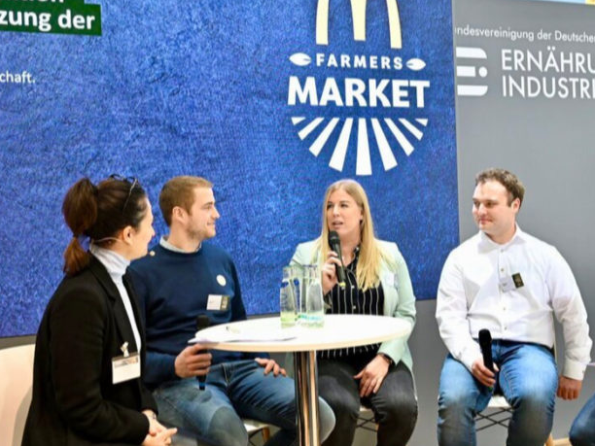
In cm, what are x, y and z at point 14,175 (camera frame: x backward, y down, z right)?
(-356, -17, -102)

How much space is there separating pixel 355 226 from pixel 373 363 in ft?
1.78

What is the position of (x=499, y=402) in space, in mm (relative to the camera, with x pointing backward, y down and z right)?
(-3506, 659, 739)

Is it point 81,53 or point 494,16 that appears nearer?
point 81,53

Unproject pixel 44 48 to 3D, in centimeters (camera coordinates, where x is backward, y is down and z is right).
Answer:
(-361, -64, -93)

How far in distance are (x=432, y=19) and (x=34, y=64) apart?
1.79 meters

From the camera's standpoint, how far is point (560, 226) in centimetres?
508

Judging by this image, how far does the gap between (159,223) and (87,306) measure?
128 centimetres

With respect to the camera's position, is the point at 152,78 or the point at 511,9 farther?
the point at 511,9

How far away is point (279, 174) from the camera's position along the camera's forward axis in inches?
158

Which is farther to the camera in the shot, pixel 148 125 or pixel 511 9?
pixel 511 9

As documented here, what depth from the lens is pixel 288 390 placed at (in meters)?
3.47

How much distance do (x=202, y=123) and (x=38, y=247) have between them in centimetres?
80

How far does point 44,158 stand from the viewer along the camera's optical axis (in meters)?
3.61

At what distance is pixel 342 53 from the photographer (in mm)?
4178

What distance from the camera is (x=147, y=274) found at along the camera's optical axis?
11.3ft

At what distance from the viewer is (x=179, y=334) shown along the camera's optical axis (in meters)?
3.41

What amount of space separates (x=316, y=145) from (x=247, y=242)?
0.53 meters

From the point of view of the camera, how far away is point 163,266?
137 inches

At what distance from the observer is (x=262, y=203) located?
398 cm

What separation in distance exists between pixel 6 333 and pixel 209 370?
747 mm
